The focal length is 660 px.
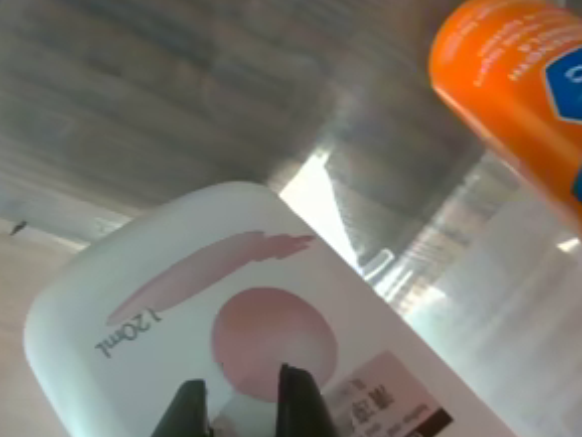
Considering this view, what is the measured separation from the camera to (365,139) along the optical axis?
15.2 centimetres

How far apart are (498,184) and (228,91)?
7.4 centimetres

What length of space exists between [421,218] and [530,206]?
3.0 centimetres

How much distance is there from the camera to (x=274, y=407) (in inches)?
3.98

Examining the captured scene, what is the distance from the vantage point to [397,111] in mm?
149

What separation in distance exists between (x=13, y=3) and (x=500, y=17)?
9.1 cm

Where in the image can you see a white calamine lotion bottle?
[182,317]

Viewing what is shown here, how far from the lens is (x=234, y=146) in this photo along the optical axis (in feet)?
0.48

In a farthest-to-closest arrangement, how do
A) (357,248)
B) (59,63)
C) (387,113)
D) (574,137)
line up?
(357,248) > (387,113) > (59,63) > (574,137)

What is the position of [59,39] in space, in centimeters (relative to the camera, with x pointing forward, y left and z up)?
(12.2, 4.5, 3.5)

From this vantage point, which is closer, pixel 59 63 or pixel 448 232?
pixel 59 63

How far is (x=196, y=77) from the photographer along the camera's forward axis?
5.24 inches

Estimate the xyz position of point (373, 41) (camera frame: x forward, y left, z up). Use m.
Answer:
(0.137, -0.017, 0.037)

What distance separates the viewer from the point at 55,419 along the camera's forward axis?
188 millimetres

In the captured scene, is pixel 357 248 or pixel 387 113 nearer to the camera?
pixel 387 113

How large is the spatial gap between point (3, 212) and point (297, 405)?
0.09 m

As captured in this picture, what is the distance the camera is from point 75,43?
12.3cm

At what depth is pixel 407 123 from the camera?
0.499 ft
